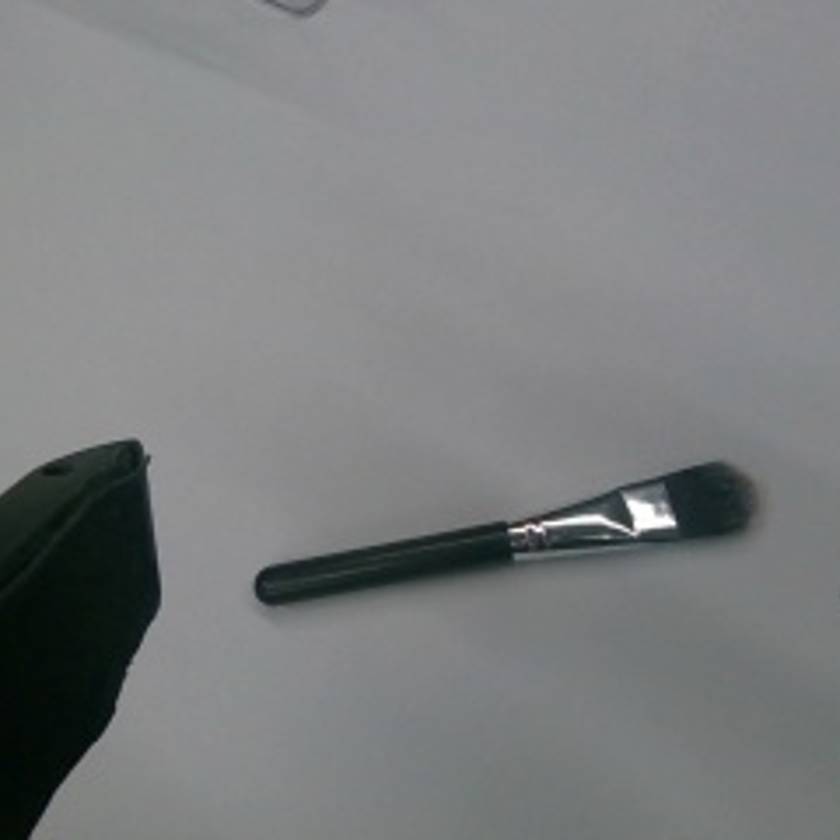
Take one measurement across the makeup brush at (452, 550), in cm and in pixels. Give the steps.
Real size ≈ 14.3 cm
Edges: (256, 590), (753, 491)
Apparent size = √((753 − 256)² + (590 − 491)²) = 507 px
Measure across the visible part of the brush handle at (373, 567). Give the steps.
Real size ≈ 7.5 cm
Edges: (255, 590), (510, 541)
Apparent size = √((510 − 255)² + (590 − 541)²) = 260 px
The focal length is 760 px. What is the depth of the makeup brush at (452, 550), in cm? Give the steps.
Distance from the camera = focal length × real size ÷ apparent size = 760 × 14.3 ÷ 507 = 21.4 cm
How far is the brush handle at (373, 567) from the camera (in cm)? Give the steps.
Distance from the camera = focal length × real size ÷ apparent size = 760 × 7.5 ÷ 260 = 21.9 cm
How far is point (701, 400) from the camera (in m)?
0.23
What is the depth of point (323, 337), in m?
0.25
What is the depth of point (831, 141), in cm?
24.9
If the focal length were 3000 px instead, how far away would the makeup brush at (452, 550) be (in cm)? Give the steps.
Distance from the camera = focal length × real size ÷ apparent size = 3000 × 14.3 ÷ 507 = 84.6 cm
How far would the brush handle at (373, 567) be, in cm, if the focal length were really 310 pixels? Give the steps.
Distance from the camera = focal length × real size ÷ apparent size = 310 × 7.5 ÷ 260 = 8.9 cm
